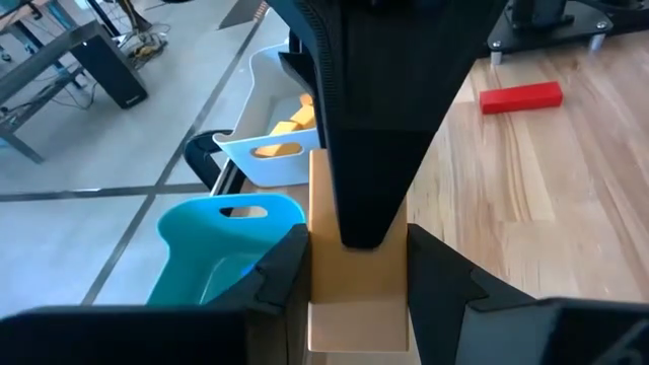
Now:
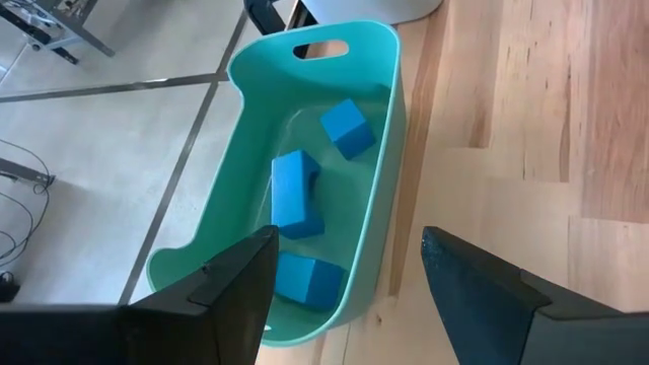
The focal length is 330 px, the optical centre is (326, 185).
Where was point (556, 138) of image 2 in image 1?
hidden
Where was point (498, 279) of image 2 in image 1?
on the gripper
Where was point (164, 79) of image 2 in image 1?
[97, 189]
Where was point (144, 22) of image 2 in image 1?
[85, 133]
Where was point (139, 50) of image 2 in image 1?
[74, 159]
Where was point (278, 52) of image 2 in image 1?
[204, 212]
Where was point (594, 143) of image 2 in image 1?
hidden
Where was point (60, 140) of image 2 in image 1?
out of view
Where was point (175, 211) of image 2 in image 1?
hidden
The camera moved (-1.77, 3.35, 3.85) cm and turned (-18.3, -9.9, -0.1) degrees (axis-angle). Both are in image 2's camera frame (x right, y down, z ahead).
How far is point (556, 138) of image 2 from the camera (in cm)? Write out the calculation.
In image 1: hidden, so can't triangulate
Depth ≈ 20.9 cm
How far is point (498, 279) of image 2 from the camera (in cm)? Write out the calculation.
In image 1: it moves with the camera, so can't triangulate
Depth ≈ 7.0 cm
